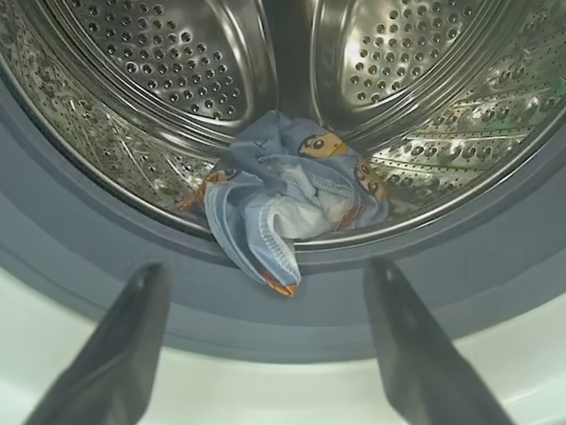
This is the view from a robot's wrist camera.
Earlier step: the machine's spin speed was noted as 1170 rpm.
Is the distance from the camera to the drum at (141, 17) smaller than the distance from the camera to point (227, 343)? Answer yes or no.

no

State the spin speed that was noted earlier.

1170 rpm

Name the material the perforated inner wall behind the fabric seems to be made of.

Shiny metal, likely stainless steel

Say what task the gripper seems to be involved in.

Loading or unloading a washing machine

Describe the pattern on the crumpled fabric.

It has orange and yellow cartoon-like shapes printed on a light blue background.

